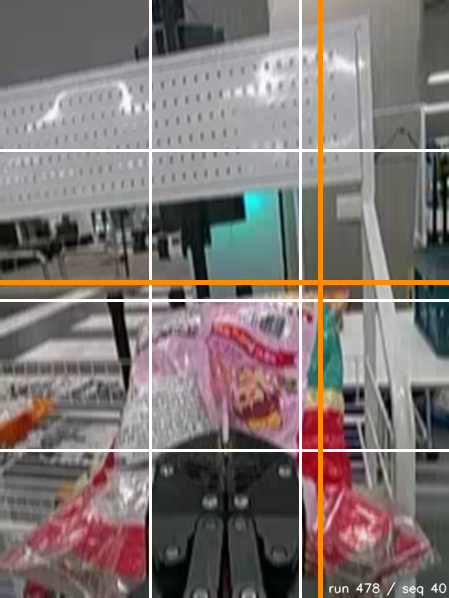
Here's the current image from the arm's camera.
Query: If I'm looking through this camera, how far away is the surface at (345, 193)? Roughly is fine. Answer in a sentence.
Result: The camera sees the surface at (345, 193) at a depth of 206 cm.
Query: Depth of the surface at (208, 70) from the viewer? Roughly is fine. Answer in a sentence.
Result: The distance between the lens and the surface at (208, 70) is 53 cm.
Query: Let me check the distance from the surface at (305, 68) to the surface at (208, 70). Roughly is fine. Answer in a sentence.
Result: In the real scene, the surface at (305, 68) and the surface at (208, 70) are separated by 13 cm, point to point.
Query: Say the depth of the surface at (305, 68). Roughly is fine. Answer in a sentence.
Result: From the lens, the surface at (305, 68) is about 51 cm away.
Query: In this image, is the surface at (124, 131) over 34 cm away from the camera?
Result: yes
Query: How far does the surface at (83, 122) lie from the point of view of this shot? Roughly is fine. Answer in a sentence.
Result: The camera sees the surface at (83, 122) at a depth of 59 cm.
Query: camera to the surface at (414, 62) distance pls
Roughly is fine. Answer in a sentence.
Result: The picture puts the surface at (414, 62) at a depth of 184 cm.
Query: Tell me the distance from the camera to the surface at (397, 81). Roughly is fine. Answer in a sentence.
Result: The z-distance from the camera to the surface at (397, 81) is 187 cm.
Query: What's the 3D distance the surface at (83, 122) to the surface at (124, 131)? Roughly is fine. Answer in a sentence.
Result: Going straight from the surface at (83, 122) to the surface at (124, 131) covers 7 cm.
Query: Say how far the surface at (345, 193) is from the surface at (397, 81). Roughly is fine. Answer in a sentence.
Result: From the surface at (345, 193) to the surface at (397, 81) it is 55 cm.
